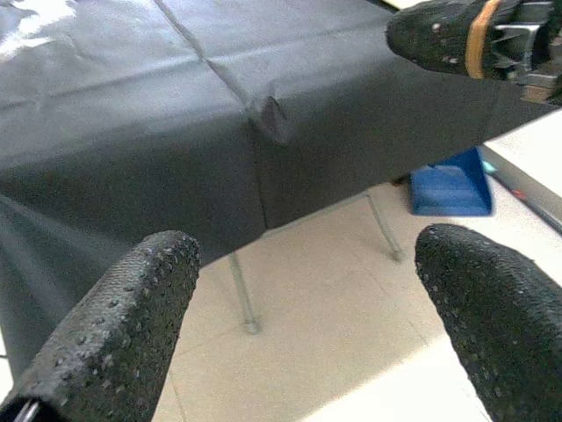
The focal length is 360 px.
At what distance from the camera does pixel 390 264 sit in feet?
3.18

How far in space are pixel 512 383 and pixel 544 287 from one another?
0.02 m

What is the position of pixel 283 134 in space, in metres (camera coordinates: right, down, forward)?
(0.000, -0.053, 0.250)

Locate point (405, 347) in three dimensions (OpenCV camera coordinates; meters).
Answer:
(0.284, 0.324, 0.824)

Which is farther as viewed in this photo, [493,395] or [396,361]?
[396,361]

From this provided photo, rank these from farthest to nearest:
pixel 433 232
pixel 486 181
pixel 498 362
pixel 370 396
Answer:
pixel 486 181, pixel 370 396, pixel 433 232, pixel 498 362

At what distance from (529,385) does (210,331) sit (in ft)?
2.75

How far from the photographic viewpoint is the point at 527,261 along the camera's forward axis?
0.231ft

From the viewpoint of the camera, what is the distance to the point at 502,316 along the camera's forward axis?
0.07m

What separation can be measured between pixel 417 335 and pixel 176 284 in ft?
2.91

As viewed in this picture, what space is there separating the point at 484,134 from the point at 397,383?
62.1 centimetres

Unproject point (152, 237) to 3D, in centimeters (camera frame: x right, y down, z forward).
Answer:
(-3.2, 0.7, 8.5)

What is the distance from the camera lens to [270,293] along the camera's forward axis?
89.8 cm

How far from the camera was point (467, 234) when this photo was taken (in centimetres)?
8.6

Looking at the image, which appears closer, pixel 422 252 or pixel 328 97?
pixel 422 252

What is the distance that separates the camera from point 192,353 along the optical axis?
2.610 ft

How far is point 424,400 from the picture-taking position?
75.2 centimetres

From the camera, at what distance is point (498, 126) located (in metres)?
0.36

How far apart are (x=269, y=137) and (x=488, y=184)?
1.00m

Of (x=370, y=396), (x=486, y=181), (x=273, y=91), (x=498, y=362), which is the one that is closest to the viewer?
(x=498, y=362)

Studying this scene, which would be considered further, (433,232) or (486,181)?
(486,181)

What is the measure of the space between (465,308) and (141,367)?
0.224ft

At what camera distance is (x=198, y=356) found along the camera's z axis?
0.79 meters
